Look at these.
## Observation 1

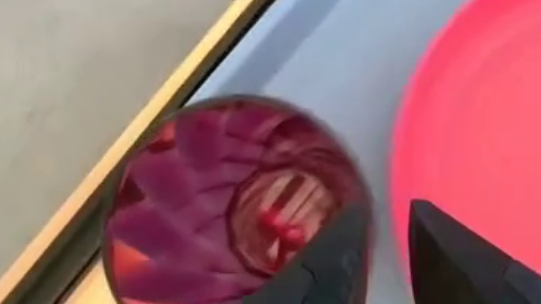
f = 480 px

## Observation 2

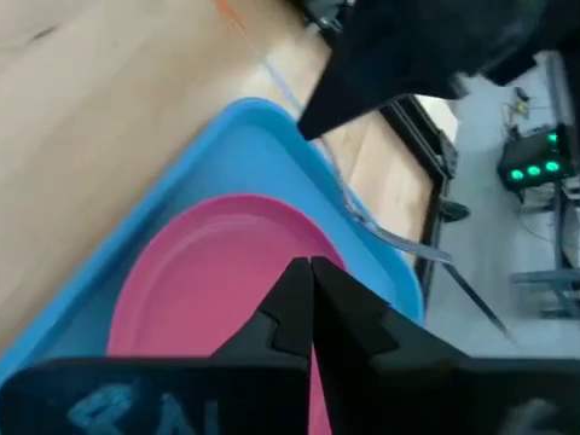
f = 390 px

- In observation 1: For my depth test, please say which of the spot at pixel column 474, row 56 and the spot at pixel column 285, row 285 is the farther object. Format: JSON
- {"value": "spot at pixel column 474, row 56"}
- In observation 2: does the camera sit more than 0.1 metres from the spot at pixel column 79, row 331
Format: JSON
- {"value": true}
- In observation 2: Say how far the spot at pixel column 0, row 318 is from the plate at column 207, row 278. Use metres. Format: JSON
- {"value_m": 0.137}
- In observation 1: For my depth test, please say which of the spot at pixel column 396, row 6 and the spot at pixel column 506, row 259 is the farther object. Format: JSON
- {"value": "spot at pixel column 396, row 6"}
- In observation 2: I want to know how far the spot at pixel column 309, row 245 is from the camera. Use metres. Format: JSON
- {"value_m": 0.382}
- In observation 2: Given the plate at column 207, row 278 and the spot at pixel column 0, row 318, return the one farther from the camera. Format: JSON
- {"value": "plate at column 207, row 278"}
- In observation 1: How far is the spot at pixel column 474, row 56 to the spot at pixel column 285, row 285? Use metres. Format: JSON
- {"value_m": 0.193}
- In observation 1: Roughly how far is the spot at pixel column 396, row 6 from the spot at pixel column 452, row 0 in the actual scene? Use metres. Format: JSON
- {"value_m": 0.031}
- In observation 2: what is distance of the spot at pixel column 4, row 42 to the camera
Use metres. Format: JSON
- {"value_m": 0.250}
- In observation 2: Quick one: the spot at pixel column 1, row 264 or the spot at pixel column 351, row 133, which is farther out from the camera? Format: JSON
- {"value": "spot at pixel column 351, row 133"}
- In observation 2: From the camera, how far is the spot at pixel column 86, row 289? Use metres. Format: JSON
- {"value_m": 0.238}
